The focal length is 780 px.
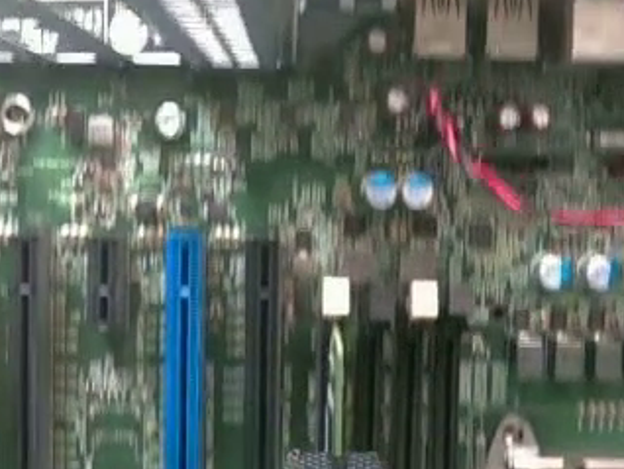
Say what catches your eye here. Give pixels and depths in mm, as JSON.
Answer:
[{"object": "green motherboard", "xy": [260, 295], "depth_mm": 202}]

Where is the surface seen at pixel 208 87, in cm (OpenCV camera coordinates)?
(-2.7, -3.9, 20.3)

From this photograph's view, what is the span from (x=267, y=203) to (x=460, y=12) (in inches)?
2.72

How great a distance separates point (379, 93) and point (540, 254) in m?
0.060

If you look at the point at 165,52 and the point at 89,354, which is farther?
the point at 89,354

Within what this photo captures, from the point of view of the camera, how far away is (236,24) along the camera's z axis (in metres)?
0.136

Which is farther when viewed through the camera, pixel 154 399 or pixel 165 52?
pixel 154 399

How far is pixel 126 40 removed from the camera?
6.63 inches

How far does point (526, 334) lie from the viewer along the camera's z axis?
0.207 metres

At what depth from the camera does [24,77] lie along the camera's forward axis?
20.1cm

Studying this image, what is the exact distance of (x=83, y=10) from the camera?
0.446ft

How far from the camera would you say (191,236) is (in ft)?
0.651

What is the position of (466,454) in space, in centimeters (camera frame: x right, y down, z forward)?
(4.1, 5.9, 21.2)

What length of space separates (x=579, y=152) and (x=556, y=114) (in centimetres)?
1.2

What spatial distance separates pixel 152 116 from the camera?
0.668ft

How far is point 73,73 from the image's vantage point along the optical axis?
20.2cm

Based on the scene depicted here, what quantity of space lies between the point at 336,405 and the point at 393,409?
23 mm

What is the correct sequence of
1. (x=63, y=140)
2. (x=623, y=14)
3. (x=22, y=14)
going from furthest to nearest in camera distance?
(x=63, y=140), (x=623, y=14), (x=22, y=14)
